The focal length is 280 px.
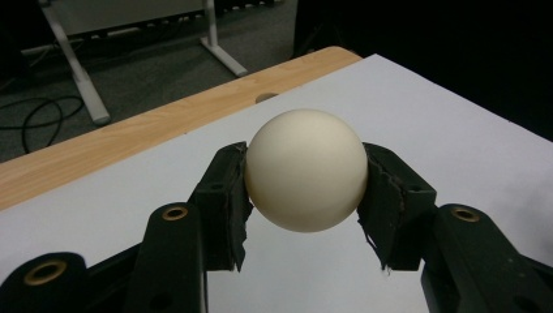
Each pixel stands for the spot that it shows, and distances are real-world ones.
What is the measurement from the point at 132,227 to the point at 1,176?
7.48 inches

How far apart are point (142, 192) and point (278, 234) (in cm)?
15.0

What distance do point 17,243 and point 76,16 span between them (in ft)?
4.631

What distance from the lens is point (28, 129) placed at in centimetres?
121.9

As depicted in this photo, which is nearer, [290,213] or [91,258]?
[290,213]

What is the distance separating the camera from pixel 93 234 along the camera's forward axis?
26.2 centimetres

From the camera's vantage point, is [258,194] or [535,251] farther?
[535,251]

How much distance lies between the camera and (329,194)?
0.279ft

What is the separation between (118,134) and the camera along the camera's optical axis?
0.381 meters

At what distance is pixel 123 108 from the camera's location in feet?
4.389

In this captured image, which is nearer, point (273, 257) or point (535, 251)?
point (273, 257)

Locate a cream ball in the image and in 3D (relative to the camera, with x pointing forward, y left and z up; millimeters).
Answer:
[304,171], at (85, -8, -4)

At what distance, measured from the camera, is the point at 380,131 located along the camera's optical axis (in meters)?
0.392

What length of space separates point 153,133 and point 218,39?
1.676 m

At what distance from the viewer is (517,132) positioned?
408 millimetres

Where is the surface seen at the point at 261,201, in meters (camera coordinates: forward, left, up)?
(0.090, 0.005, -0.014)

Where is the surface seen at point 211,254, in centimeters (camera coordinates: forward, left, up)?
(7.9, 1.8, -2.7)

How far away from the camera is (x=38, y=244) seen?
25.2 centimetres
